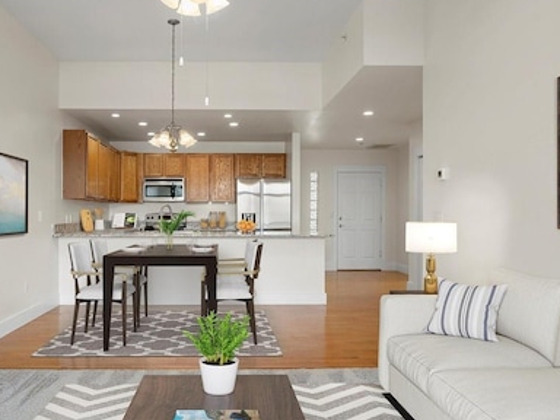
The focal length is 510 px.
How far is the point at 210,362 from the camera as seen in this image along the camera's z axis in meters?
2.11

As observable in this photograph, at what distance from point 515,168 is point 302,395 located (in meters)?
1.91

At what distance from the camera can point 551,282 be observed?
2.69 meters

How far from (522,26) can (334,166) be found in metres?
7.13

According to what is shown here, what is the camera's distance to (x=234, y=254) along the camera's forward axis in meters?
6.39

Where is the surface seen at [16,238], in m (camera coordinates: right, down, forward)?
(-2.59, 0.28, 4.77)

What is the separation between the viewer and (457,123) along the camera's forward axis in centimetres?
408

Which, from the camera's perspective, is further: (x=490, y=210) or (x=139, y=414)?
(x=490, y=210)

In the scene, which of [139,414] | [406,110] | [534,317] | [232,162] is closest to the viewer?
[139,414]

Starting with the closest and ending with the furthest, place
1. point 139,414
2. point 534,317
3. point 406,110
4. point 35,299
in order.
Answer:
point 139,414 → point 534,317 → point 35,299 → point 406,110

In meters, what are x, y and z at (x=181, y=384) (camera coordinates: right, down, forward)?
(-0.45, 0.79, 2.25)

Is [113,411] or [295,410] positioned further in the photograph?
[113,411]

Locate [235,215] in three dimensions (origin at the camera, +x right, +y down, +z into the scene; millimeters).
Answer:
(-804, 94, 8982)

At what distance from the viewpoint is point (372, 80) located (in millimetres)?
5116

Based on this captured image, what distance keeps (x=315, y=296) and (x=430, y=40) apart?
3.31 metres

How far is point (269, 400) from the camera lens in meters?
2.08

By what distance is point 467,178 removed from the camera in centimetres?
393

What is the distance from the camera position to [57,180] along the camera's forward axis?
5.99 m

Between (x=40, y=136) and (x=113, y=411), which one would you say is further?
(x=40, y=136)

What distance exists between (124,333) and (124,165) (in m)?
4.59

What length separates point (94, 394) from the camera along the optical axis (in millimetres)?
3058

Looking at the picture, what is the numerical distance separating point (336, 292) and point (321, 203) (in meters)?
3.10

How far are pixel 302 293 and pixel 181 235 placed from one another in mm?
2019
